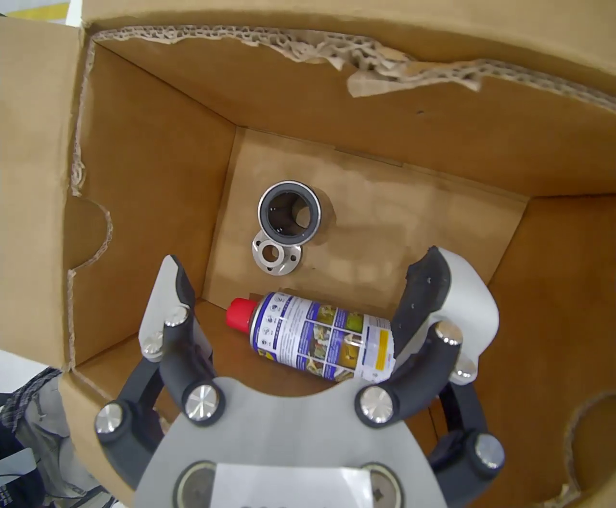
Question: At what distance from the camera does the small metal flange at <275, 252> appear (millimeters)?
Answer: 252 mm.

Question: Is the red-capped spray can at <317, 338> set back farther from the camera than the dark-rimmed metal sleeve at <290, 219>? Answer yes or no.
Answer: No.

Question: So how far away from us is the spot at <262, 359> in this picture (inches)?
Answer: 9.0 in.

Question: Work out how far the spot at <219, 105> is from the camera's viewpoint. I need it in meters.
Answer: 0.185 m.

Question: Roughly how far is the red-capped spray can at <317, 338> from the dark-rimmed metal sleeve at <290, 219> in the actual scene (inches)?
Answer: 4.4 in.

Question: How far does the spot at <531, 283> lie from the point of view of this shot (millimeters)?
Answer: 151 mm.

